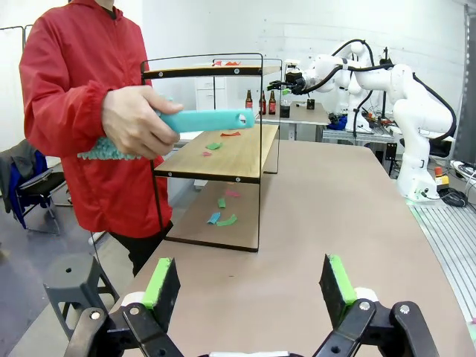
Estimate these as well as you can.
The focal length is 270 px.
From the image, estimate how long the teal handle at pixel x=224, y=119 really is. Measure in cm. A rough figure will do. Digits only.
12

How wide is the teal handle at pixel x=224, y=119, for grasping purposes in cm? A rough figure will do. Digits only.
3

Looking at this photo, is the green scrap at pixel x=232, y=219 or the teal handle at pixel x=224, y=119 farther from where the picture was taken?
green scrap

Between the teal handle at pixel x=224, y=119 and the green scrap at pixel x=232, y=219, what's the distance in cm? A rough figure will do. Digits only.
33

